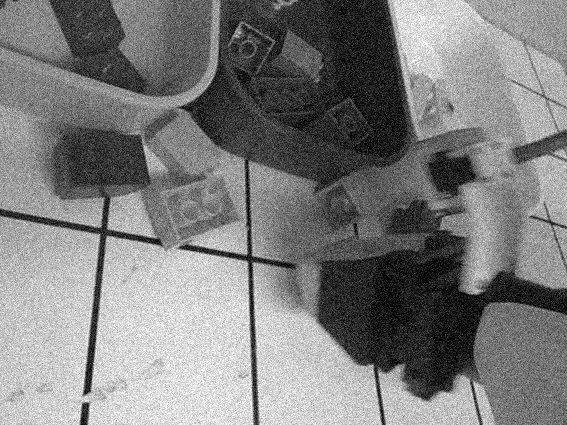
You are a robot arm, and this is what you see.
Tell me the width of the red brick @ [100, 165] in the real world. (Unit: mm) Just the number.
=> 52
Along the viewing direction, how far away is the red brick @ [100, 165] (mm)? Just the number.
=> 288
